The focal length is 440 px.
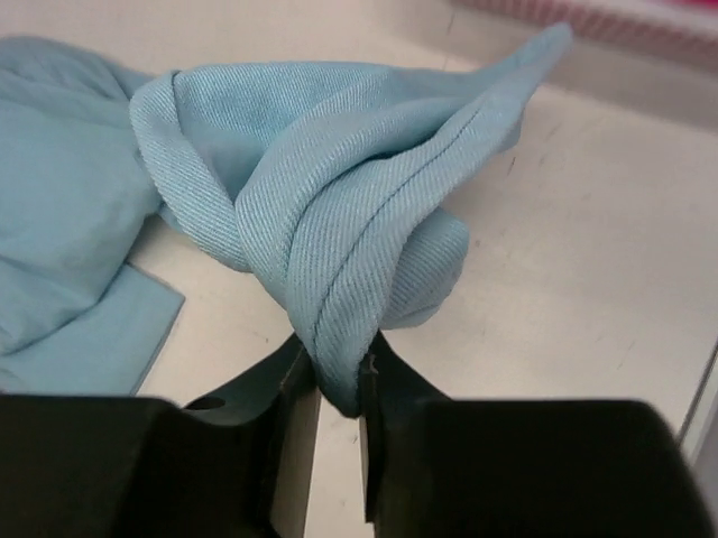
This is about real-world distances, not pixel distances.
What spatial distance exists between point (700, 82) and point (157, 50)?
0.48 metres

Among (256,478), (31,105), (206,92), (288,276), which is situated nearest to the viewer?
(256,478)

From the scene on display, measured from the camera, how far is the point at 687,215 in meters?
0.34

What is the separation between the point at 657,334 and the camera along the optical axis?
34.1 centimetres

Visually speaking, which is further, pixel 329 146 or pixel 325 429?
pixel 325 429

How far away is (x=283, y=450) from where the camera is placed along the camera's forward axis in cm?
7.1

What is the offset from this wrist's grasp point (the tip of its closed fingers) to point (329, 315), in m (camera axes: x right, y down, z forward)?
(-0.001, -0.006, -0.038)

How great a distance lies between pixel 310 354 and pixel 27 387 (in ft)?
1.40

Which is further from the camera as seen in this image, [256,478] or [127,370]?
[127,370]

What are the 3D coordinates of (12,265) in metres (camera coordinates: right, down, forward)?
(-0.314, -0.010, 0.393)

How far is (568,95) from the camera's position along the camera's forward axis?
0.36 meters

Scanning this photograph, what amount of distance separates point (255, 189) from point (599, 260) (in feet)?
1.04

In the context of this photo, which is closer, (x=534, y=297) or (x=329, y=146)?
(x=329, y=146)

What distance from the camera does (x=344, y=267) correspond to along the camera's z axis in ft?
0.36

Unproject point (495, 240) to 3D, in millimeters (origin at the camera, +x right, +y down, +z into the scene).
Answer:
(113, -29, 366)

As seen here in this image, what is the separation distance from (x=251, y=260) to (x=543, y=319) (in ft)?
0.97

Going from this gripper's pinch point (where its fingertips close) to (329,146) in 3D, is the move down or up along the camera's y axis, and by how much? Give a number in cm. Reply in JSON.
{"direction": "up", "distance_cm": 5.3}

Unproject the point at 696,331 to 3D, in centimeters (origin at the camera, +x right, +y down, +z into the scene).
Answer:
(26.1, 4.3, 33.6)

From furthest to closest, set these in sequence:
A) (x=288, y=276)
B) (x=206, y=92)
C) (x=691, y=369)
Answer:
(x=691, y=369)
(x=206, y=92)
(x=288, y=276)

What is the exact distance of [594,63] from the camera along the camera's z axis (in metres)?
0.36

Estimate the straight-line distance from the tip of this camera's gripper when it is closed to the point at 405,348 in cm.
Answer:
23.4

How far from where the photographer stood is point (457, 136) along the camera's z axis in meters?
0.13

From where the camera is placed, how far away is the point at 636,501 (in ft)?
0.10

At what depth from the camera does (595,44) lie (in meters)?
0.35

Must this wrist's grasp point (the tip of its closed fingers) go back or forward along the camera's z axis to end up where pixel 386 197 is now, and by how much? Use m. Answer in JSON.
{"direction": "back", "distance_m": 0.032}

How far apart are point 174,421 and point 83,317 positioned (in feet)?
1.51

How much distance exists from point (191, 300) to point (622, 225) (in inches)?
14.94
